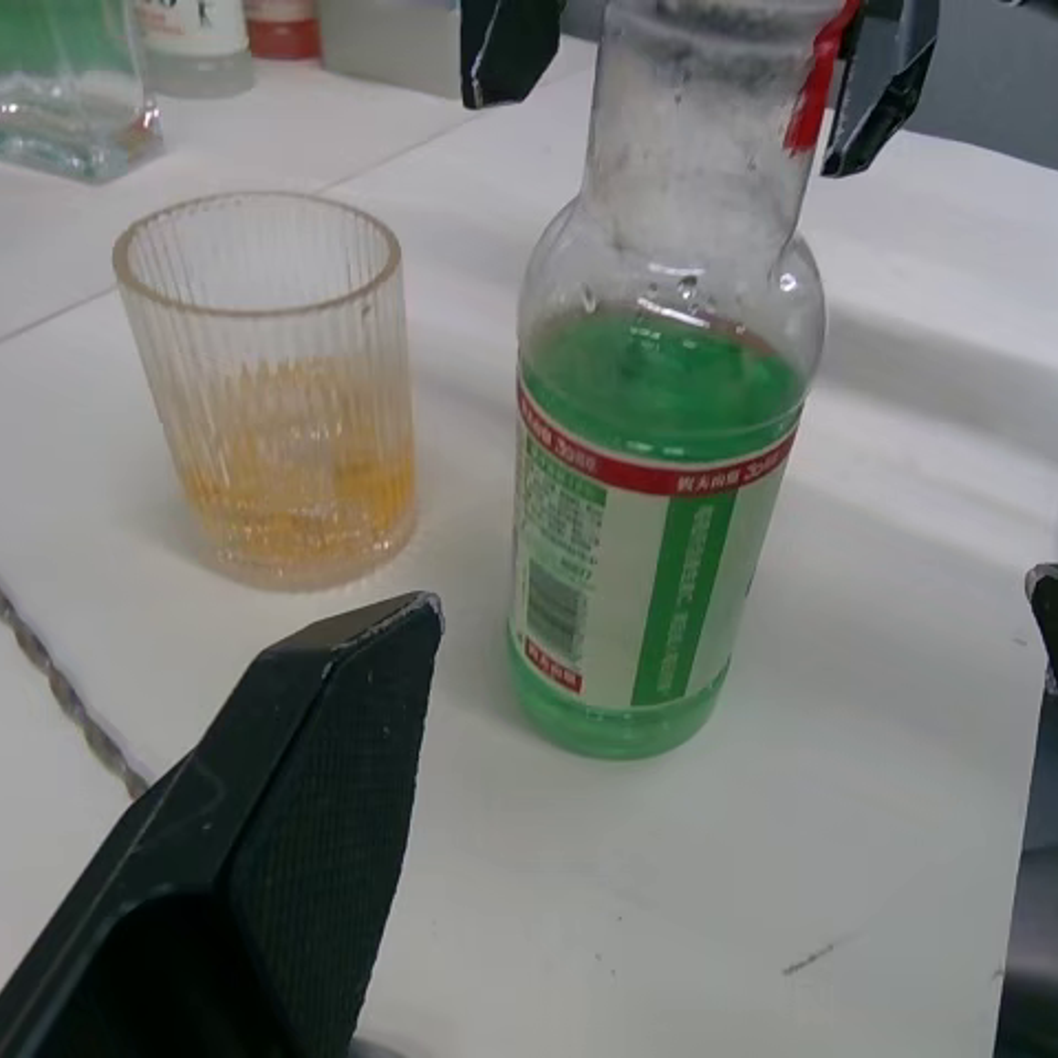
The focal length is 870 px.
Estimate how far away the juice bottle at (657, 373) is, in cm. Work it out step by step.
Actual span ≈ 5.8 cm
Endpoints: (520, 362), (808, 386)
Span in pixels = sqrt((808 - 520)^2 + (386 - 362)^2) = 289 px
Distance = focal length * actual span / span in pixels = 870 * 5.8 / 289 = 17.5 cm
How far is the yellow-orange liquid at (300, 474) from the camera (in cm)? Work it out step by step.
Actual span ≈ 6.3 cm
Endpoints: (185, 484), (413, 465)
Span in pixels = sqrt((413 - 185)^2 + (484 - 465)^2) = 229 px
Distance = focal length * actual span / span in pixels = 870 * 6.3 / 229 = 23.9 cm
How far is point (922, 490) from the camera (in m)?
0.331
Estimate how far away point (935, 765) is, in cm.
23.9
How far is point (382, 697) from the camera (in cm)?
8.2
